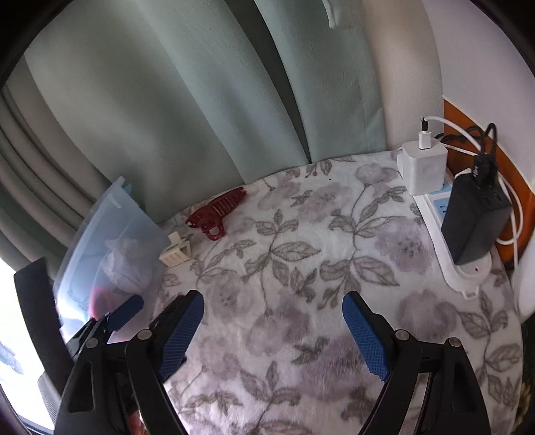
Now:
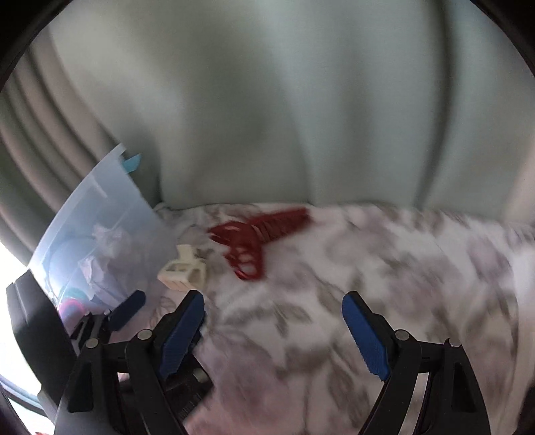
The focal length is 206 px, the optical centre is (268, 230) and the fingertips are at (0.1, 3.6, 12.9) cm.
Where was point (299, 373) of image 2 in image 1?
[254, 273]
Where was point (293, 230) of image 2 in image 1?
[238, 203]
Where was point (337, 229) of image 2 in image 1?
[263, 192]
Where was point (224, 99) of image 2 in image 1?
[179, 138]
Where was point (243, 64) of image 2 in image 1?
[185, 116]
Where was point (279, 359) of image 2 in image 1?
[241, 271]
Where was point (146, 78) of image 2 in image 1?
[129, 133]
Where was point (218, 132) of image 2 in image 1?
[179, 157]
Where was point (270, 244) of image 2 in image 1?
[226, 216]
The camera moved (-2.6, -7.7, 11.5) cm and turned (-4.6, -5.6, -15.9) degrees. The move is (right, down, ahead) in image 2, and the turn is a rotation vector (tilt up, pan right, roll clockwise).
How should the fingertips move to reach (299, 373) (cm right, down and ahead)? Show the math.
Same point in image 1: (254, 273)
Lens distortion: too large to triangulate
Depth by eye ≈ 12.4 cm
Right of the camera ≈ 2.3 cm
Down from the camera ≈ 10.6 cm
From the fingertips = (right, down, depth) − fingertips = (2.3, 10.6, 12.4) − (0.1, 3.6, 12.9) = (2.2, 7.0, -0.5) cm
Between the fingers? no
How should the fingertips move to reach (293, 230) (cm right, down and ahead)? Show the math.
Same point in image 1: (238, 203)
Lens distortion: small
With the camera's turn undone = (238, 203) rotated by (4.6, 5.6, 15.9) degrees = (269, 182)
Parallax in y = 182 − 230 = -48 px
Pixels from centre = 182 − 230 = -48 px
Depth = (focal length × move down − pixels from centre × move ahead) ÷ parallax = (206 × (-7.7) − (-48) × 11.5) ÷ (-48) = (-1586.2 − (-552)) ÷ (-48) = -1034.2 ÷ (-48) = 21.5 cm
Right of the camera = (x − centre x) × depth ÷ focal length = (293 − 268) × 21.5 ÷ 206 = 2.6 cm
Down from the camera = (y − centre y) × depth ÷ focal length = (230 − 230) × 21.5 ÷ 206 = 0.0 cm
From the fingertips = (right, down, depth) − fingertips = (2.6, 0.0, 21.5) − (0.1, 3.6, 12.9) = (2.5, -3.6, 8.6) cm
Between the fingers? no
